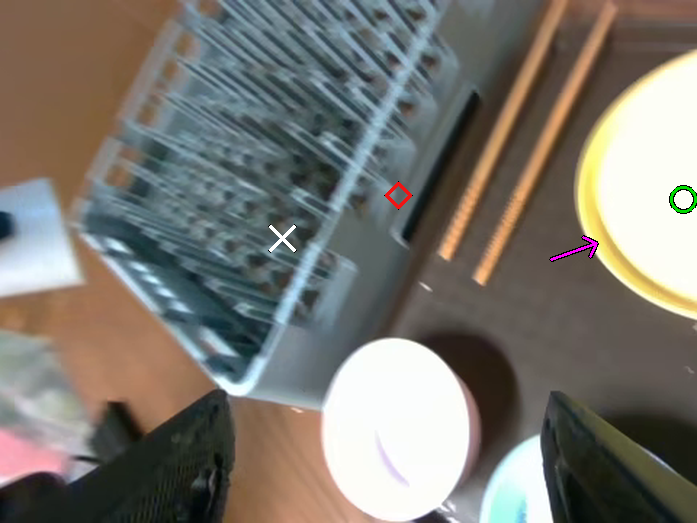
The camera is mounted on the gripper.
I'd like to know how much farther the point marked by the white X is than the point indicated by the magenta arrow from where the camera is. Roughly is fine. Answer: 9 inches
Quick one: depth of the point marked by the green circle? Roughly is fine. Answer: 11 inches
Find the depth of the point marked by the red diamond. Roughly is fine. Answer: 15 inches
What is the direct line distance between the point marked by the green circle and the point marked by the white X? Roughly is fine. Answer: 15 inches
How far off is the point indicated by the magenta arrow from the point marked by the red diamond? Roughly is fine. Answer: 6 inches
